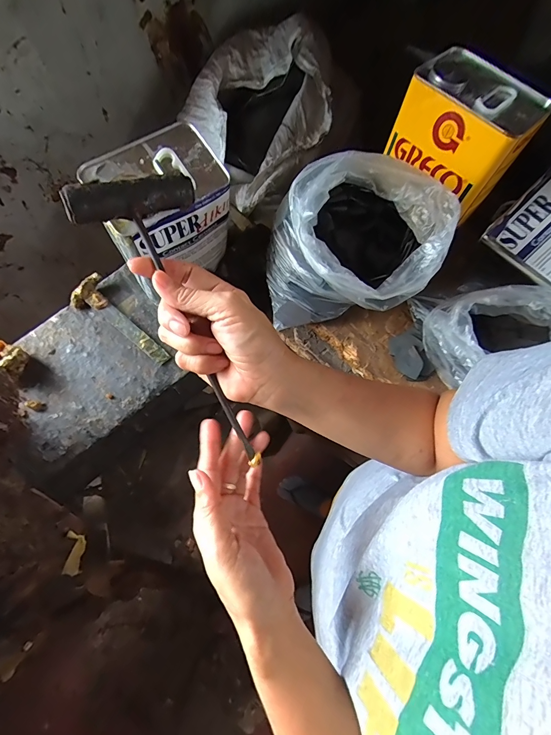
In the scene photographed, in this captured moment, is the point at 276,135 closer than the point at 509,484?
No

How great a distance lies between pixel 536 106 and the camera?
1.505 feet

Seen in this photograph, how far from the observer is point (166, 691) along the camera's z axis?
1.041 metres

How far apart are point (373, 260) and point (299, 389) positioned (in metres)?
0.311

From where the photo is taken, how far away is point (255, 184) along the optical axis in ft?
2.497

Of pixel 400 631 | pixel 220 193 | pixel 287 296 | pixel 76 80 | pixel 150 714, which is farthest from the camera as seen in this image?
pixel 150 714

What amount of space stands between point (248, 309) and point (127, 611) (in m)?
1.247

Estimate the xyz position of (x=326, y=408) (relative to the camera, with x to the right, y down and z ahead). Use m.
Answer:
(0.041, 0.033, 0.276)

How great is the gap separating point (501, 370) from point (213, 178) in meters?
0.385

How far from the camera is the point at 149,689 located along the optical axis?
3.412 ft

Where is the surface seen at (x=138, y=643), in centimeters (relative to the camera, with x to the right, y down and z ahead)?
(-43.0, 86.8, 106.3)

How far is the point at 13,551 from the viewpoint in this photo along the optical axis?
0.350m

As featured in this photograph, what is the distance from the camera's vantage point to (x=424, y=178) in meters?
0.422

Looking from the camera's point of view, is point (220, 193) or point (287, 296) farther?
point (287, 296)

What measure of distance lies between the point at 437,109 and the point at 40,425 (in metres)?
0.722

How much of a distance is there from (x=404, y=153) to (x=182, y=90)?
26.19 inches

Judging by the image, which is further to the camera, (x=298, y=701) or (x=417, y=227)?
(x=417, y=227)

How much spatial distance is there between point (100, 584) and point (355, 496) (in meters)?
0.522

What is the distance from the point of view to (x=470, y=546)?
20.6cm

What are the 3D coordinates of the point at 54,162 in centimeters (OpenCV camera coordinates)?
(-47.6, -44.0, 72.6)

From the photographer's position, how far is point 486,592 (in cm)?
19.3

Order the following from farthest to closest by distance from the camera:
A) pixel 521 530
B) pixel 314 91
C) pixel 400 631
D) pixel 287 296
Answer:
pixel 314 91 → pixel 287 296 → pixel 400 631 → pixel 521 530

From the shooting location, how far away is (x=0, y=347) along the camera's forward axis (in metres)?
0.530
